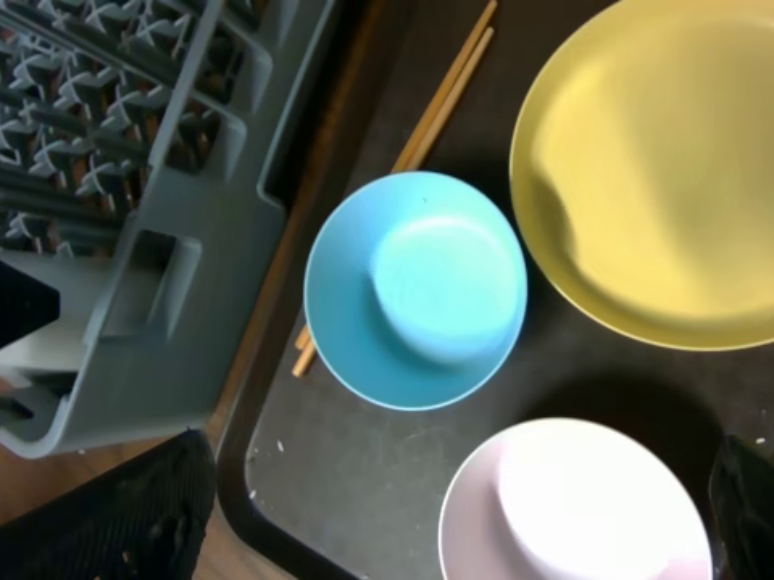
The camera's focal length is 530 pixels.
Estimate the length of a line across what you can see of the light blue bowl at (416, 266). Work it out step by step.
Real size ≈ 11.9 cm
Edge pixels: (416, 173), (416, 410)
Apparent size = 410 − 173 = 237 px
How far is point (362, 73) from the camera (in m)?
0.330
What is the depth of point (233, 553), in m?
0.336
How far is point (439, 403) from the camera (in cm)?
25.4
